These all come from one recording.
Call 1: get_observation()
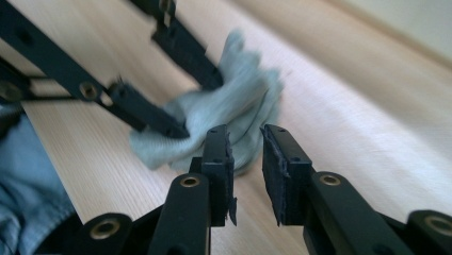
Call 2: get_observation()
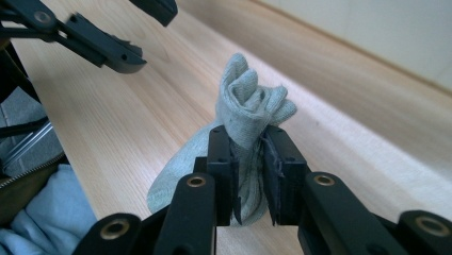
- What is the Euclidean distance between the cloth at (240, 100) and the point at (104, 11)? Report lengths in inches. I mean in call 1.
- About 6.8 inches
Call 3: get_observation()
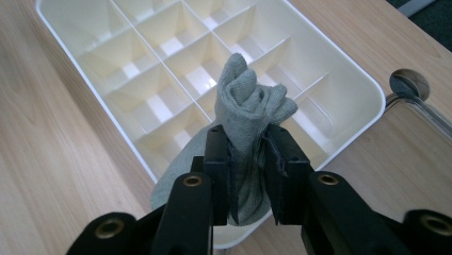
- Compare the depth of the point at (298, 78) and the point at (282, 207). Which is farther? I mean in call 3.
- The point at (298, 78)
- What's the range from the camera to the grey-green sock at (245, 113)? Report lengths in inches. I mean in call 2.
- About 3.5 inches
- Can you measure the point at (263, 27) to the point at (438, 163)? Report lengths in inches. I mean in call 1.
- About 5.0 inches
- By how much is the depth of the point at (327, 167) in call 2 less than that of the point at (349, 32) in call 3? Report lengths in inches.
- 6.8 inches
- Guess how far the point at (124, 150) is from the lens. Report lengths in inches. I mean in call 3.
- About 10.0 inches
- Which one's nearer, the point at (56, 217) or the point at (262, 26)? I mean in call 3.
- The point at (56, 217)
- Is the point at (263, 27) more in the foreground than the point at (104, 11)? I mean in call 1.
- Yes
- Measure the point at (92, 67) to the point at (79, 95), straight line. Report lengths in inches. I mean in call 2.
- About 1.3 inches
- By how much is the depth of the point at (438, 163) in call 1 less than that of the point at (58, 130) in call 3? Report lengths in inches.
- 5.8 inches
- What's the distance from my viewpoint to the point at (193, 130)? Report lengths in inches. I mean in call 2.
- About 6.9 inches
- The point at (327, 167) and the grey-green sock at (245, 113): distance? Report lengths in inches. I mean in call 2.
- About 3.1 inches
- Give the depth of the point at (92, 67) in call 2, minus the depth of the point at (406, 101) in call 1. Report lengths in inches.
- 4.5 inches
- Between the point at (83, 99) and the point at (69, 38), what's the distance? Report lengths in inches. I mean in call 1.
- About 6.0 inches
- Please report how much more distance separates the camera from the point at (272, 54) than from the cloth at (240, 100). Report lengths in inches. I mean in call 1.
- About 2.0 inches
